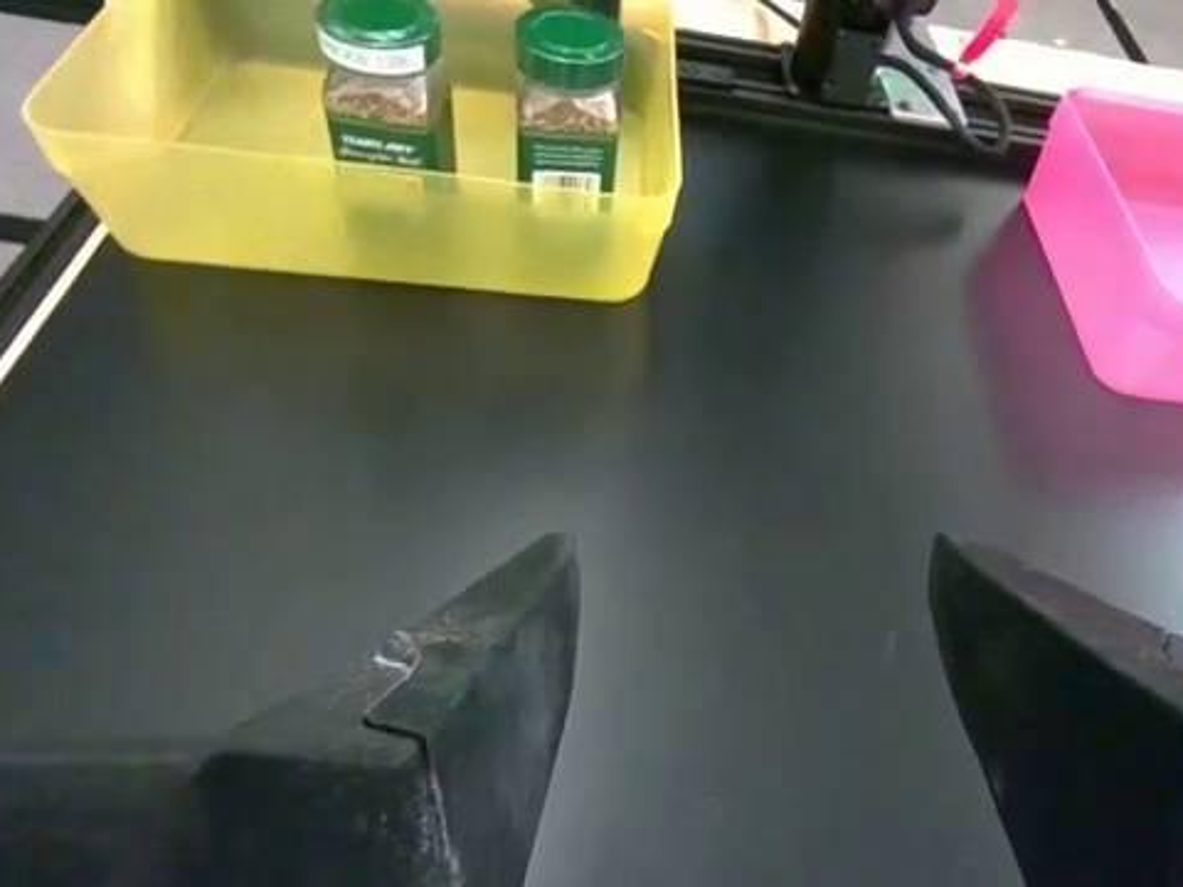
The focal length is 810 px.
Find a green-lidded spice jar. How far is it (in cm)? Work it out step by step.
Location: (568, 38)
Opposite edges: (518, 99), (619, 99)
Span in pixels = 619 - 518 = 101 px
True span ≈ 4.1 cm
Depth = focal length · true span / span in pixels = 810 · 4.1 / 101 = 32.9 cm
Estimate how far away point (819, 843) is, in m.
0.254
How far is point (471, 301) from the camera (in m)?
0.369
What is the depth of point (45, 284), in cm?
33.1
